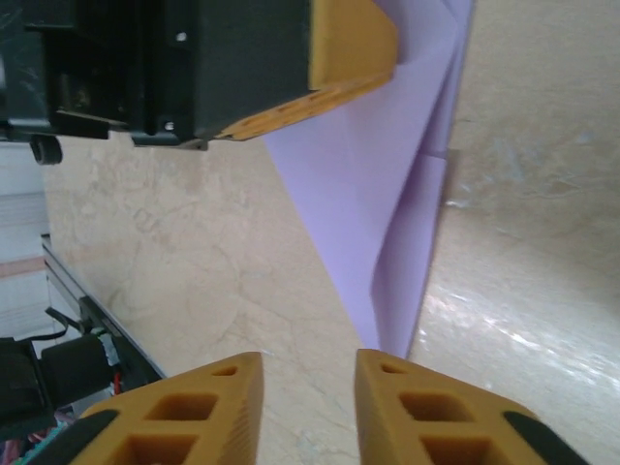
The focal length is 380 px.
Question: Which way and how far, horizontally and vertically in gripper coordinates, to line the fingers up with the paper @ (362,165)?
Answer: Right by 2.1 centimeters and up by 2.6 centimeters

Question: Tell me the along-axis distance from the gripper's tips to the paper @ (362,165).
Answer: 8.3 centimeters

